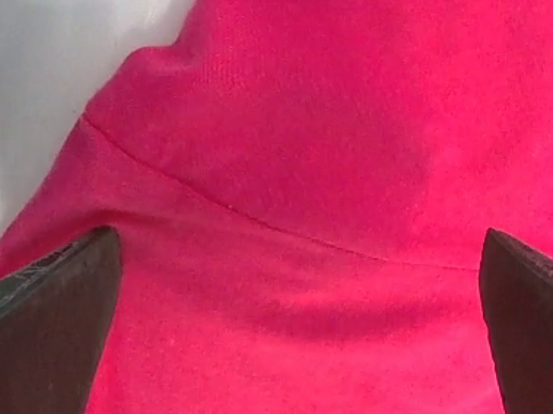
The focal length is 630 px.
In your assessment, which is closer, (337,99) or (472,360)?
(337,99)

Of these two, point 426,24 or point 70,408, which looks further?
point 426,24

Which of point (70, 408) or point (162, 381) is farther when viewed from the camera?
point (162, 381)

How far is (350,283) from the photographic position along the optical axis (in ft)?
0.56

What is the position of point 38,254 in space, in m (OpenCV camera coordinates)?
(-0.056, 0.011, 0.151)

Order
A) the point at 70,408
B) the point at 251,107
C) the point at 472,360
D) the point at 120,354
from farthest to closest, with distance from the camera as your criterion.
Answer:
the point at 472,360 > the point at 120,354 > the point at 251,107 > the point at 70,408

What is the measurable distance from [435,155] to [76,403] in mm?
100

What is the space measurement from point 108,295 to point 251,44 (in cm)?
6.5

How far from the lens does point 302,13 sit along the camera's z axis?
142 millimetres

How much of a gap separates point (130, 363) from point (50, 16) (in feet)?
0.29

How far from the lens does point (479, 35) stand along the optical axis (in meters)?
0.15

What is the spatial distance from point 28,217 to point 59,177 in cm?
1.2

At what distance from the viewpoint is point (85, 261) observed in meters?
0.13

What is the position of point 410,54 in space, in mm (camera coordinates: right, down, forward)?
(33, -37, 150)

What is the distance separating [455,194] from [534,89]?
3.4cm

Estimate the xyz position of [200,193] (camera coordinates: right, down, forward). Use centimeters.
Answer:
(-1.8, -0.4, 15.4)

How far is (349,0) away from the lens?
14.3 cm

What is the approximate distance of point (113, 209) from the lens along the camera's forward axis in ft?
0.49

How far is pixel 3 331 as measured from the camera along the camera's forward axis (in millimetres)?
93

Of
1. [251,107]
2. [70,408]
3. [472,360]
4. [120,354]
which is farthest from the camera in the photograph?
[472,360]

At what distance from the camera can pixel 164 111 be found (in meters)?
0.14

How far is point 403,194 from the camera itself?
0.531ft
